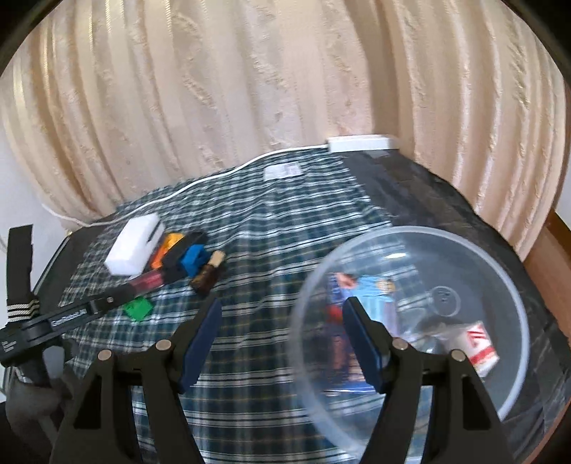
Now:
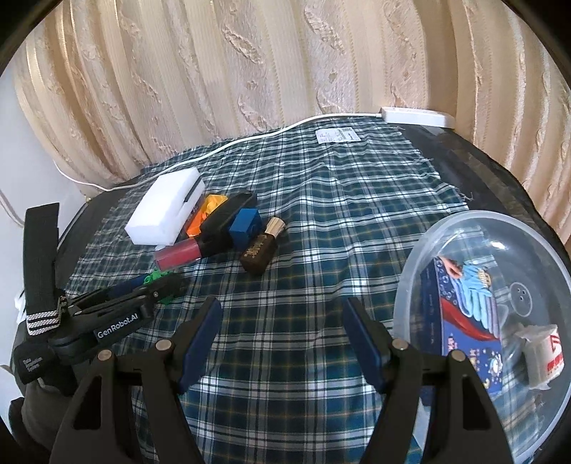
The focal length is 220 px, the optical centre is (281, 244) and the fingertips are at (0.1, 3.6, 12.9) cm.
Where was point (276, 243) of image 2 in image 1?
[218, 271]
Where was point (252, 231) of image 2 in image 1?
[198, 263]
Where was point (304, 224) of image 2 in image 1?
[240, 255]
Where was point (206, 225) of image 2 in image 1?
[165, 259]
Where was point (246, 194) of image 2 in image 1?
[197, 232]
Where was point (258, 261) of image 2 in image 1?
[202, 285]
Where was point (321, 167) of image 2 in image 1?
[261, 204]
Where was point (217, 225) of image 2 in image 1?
[174, 259]
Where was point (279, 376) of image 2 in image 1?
[215, 370]
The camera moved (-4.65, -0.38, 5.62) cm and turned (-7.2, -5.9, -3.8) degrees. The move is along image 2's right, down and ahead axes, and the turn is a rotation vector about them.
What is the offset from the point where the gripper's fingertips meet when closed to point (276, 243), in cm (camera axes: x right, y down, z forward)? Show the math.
Match in image 1: (218, 271)
Lens distortion: too large to triangulate
Depth by eye ≈ 21.2 cm
Right of the camera = (x − centre x) × depth / focal length = (276 − 281) × 21.2 / 220 = -0.5 cm
Down from the camera = (y − centre y) × depth / focal length = (243 − 244) × 21.2 / 220 = -0.1 cm
From the fingertips = (right, down, depth) − fingertips = (-0.5, -0.1, 21.2) − (0.1, 3.6, 12.9) = (-0.6, -3.7, 8.3) cm
Is that point where the fingertips would close? no
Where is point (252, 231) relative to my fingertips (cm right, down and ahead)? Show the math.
Match in image 1: (198, 263)
Lens distortion: too large to triangulate
Depth by eye ≈ 20.6 cm
Right of the camera = (x − centre x) × depth / focal length = (252 − 281) × 20.6 / 220 = -2.7 cm
Down from the camera = (y − centre y) × depth / focal length = (231 − 244) × 20.6 / 220 = -1.2 cm
From the fingertips = (right, down, depth) − fingertips = (-2.7, -1.2, 20.6) − (0.1, 3.6, 12.9) = (-2.8, -4.8, 7.7) cm
Is that point where the fingertips would close? no
